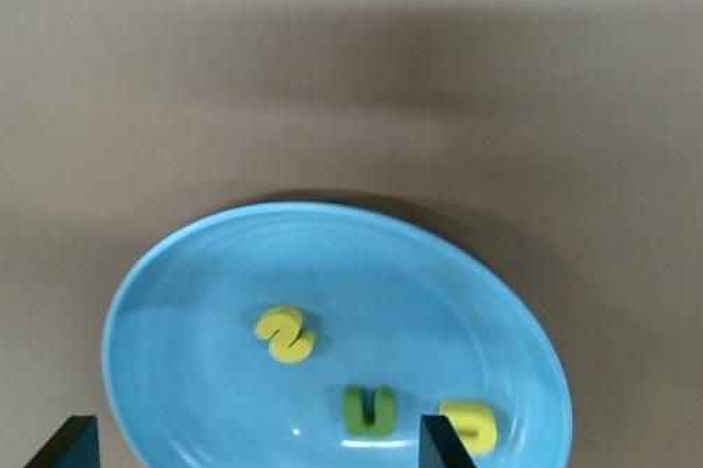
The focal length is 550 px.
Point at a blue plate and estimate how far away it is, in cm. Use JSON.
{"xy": [239, 432], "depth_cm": 27.0}
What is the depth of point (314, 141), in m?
0.20
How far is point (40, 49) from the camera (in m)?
0.21
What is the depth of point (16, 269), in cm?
26.5
